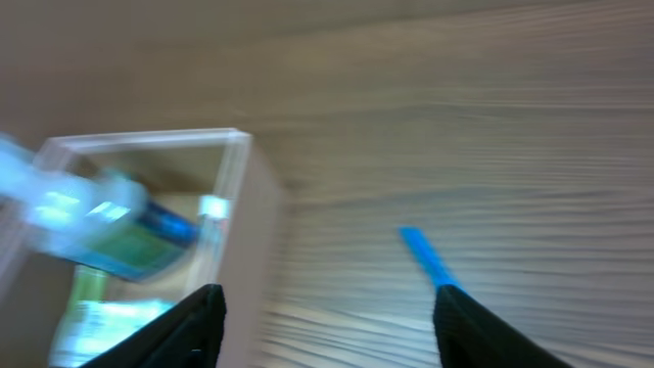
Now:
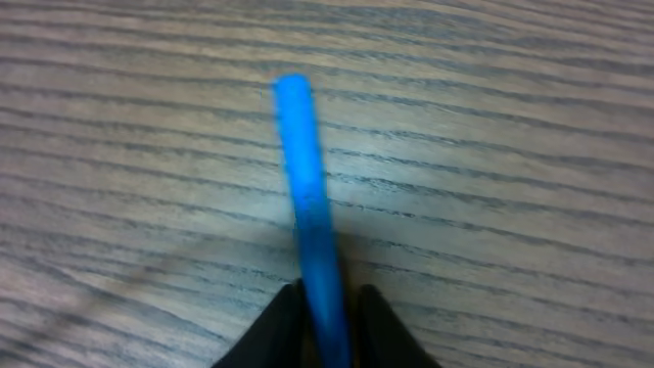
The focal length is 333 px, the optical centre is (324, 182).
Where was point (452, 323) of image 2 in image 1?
[506, 311]
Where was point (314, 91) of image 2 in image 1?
[424, 227]
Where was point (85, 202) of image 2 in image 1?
[346, 284]
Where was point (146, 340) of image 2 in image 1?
[383, 334]
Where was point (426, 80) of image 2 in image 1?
[468, 215]
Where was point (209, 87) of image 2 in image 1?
[383, 233]
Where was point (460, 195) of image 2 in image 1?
[495, 259]
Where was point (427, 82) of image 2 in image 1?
[469, 216]
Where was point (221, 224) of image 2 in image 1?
[401, 285]
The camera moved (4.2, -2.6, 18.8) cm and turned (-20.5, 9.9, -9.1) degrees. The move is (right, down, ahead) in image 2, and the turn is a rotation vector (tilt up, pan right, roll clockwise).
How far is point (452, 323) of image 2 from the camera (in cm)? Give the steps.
Same point in image 1: (506, 311)
Lens distortion: small
With the camera's turn undone = (506, 311) rotated by (20.5, -9.9, 9.1) degrees = (416, 201)
Shift in y = 201 - 323 = -122 px
Pixels from centre = 201 - 182 = 19 px
Depth = (focal length · move down - pixels from centre · move ahead) / shift = (333 · (-2.6) - 19 · 18.8) / (-122) = (-865.8 - 357.2) / (-122) = -1223 / (-122) = 10.0 cm
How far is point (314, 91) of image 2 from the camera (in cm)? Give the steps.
Same point in image 1: (424, 227)
Lens distortion: small
With the camera's turn undone = (424, 227) rotated by (20.5, -9.9, 9.1) degrees = (365, 118)
Shift in x = 365 - 314 = 51 px
Pixels from centre = 365 - 324 = 41 px
Depth = (focal length · move right - pixels from centre · move ahead) / shift = (333 · 4.2 - 41 · 18.8) / 51 = (1398.6 - 770.8) / 51 = 627.8 / 51 = 12.3 cm
